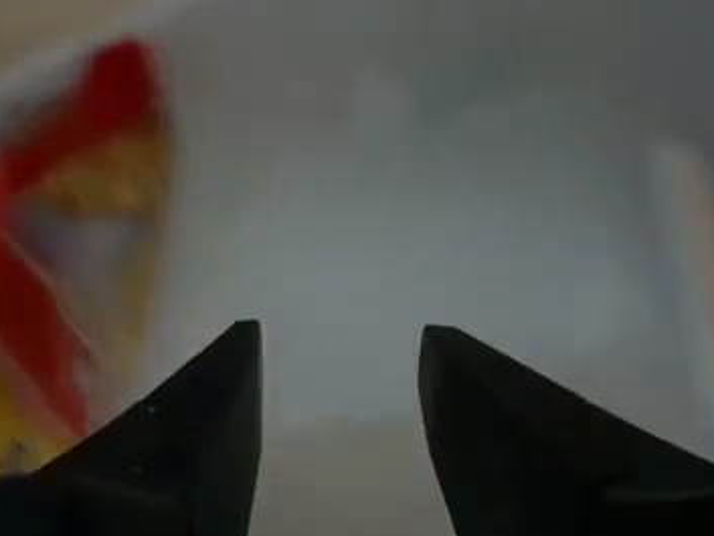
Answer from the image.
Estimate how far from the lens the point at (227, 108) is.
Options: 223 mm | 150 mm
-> 150 mm
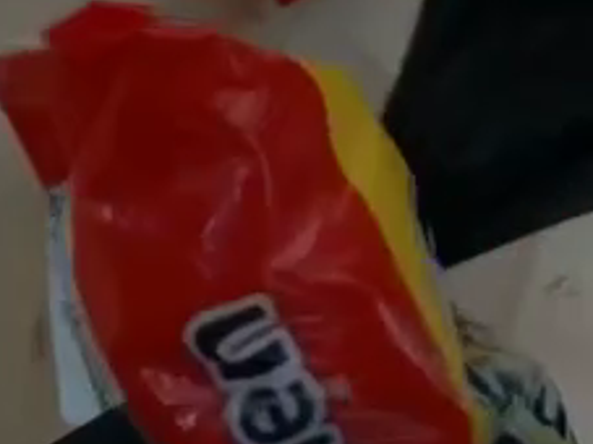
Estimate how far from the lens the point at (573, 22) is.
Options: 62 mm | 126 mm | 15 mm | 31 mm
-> 126 mm
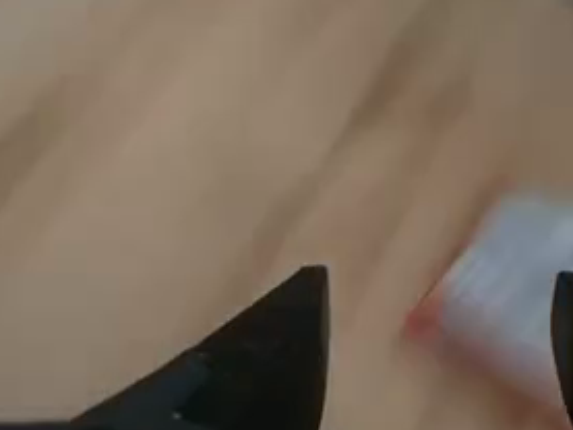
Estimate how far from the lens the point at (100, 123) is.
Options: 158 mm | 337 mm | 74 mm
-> 337 mm
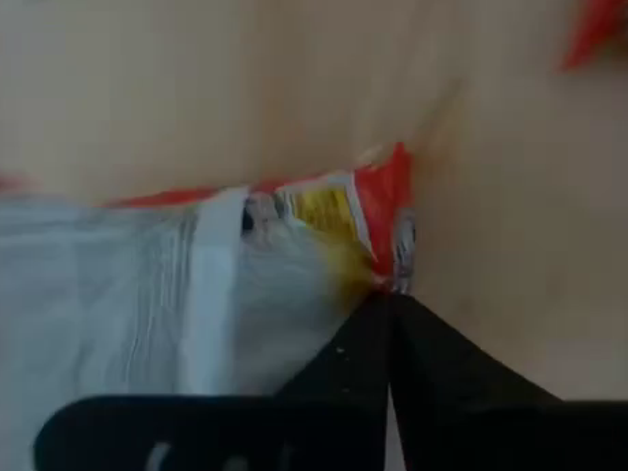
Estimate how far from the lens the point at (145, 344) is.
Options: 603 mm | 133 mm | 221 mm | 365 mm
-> 133 mm
